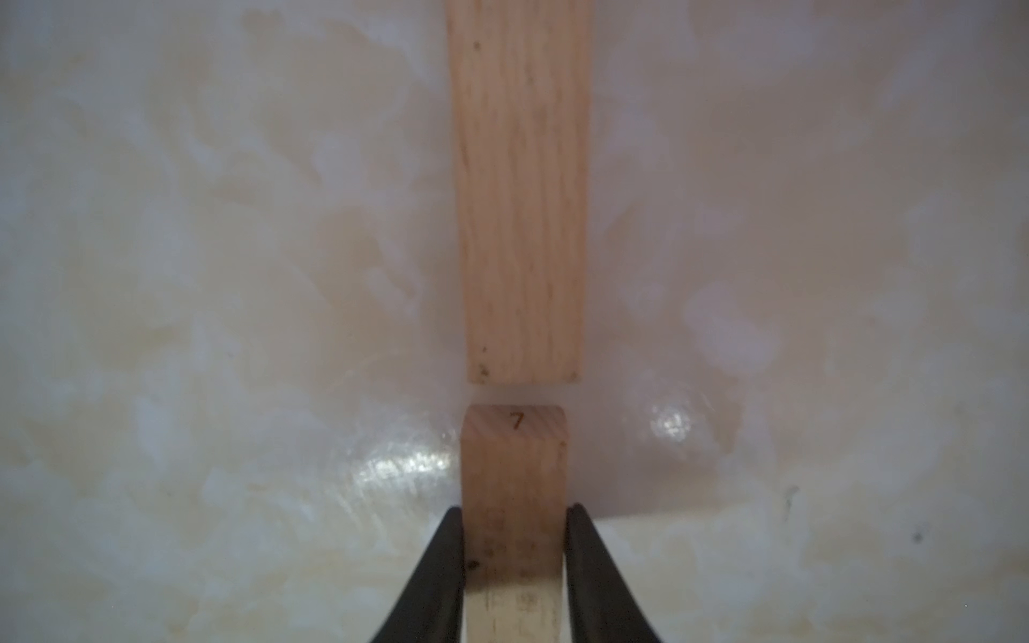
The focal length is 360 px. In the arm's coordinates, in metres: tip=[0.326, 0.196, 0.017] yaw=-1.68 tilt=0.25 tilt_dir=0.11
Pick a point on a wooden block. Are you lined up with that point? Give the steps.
Wooden block: at (512, 438)
Going straight down, the gripper lands at: (512, 528)
Gap right in the picture ≈ 0.001 m
Gap up in the picture ≈ 0.029 m
Picture right, in the arm's axes = (cos(yaw), sin(yaw)) = (cos(-1.68), sin(-1.68)) = (-0.109, -0.994)
Picture up, in the arm's axes = (-sin(yaw), cos(yaw)) = (0.994, -0.109)
Move = gap right × picture right + gap up × picture up = 0.001 × (-0.109, -0.994) + 0.029 × (0.994, -0.109) = (0.029, -0.004) m
Goal = tip + move = (0.326, 0.196) + (0.029, -0.004) = (0.355, 0.192) m
Distance to move = √(0.029² + (-0.004)²) = 0.029 m
Lined up (within 0.02 m)? 0.029 ≥ 0.02, so no
